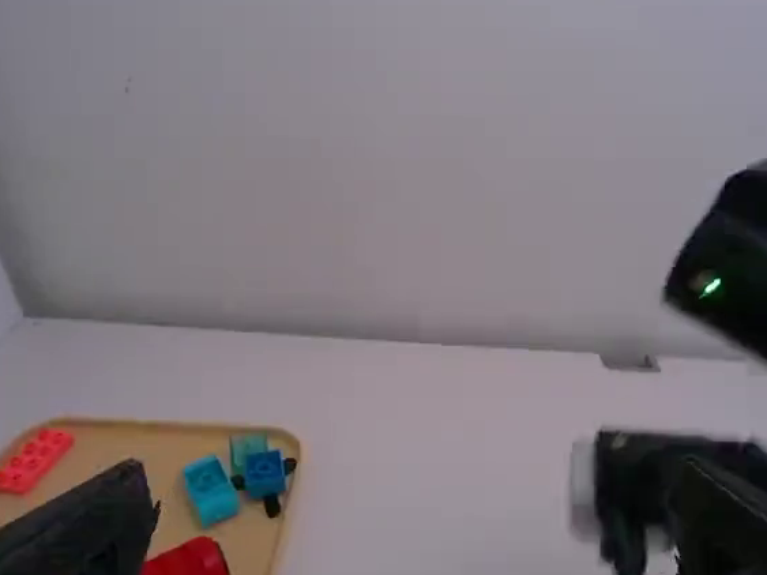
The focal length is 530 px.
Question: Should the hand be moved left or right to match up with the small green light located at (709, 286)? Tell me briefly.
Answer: Right, no doubt.

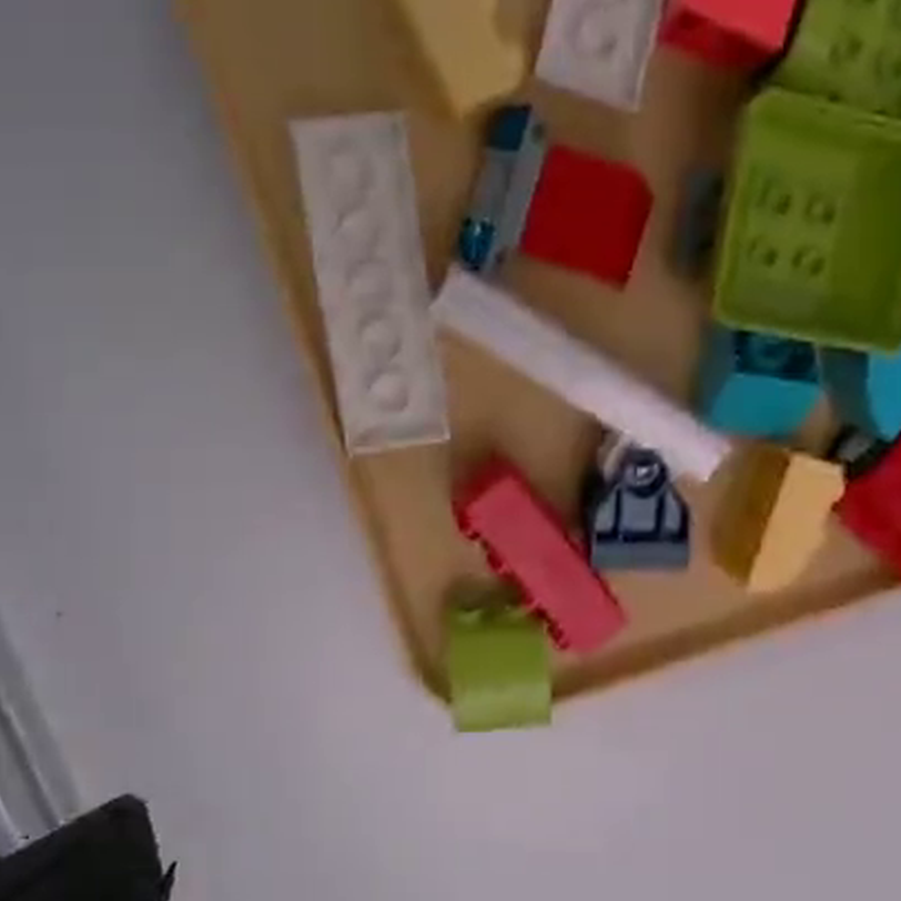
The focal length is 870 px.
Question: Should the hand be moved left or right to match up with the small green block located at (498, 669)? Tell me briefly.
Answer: Left, no doubt.

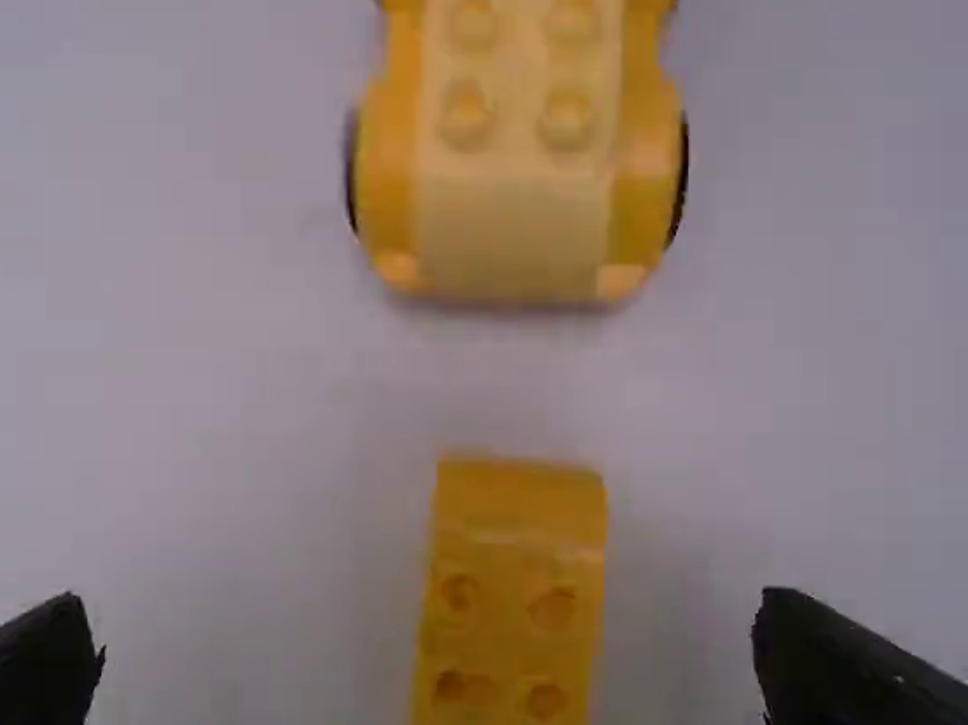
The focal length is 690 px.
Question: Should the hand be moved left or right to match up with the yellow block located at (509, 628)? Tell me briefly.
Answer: Right, no doubt.

